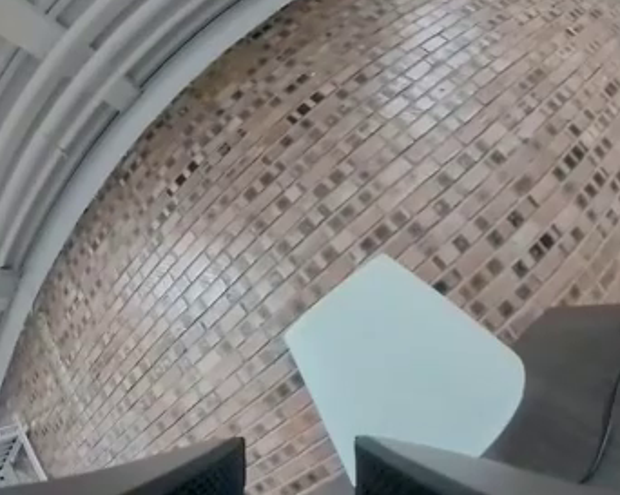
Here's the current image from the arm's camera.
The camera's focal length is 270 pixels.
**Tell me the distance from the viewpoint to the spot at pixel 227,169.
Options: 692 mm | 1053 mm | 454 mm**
1053 mm

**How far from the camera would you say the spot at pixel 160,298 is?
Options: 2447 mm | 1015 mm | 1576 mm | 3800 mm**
1015 mm

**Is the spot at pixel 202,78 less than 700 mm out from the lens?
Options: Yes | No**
No

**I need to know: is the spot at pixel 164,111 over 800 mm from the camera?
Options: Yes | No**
Yes

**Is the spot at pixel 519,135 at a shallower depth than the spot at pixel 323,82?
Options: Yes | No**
Yes

